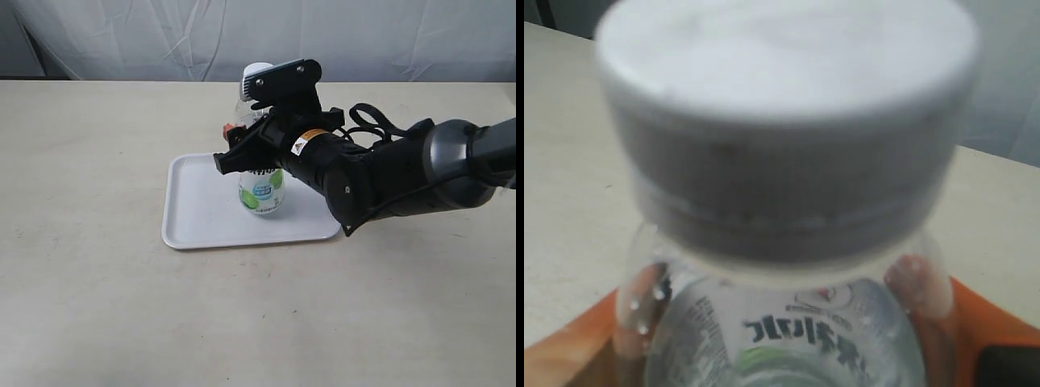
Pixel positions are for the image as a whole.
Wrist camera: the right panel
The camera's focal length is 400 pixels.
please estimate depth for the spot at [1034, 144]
17.5 inches.
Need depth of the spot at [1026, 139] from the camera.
17.6 inches.
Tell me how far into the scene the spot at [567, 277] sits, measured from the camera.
11.7 inches.
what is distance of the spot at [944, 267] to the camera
12.2 inches.
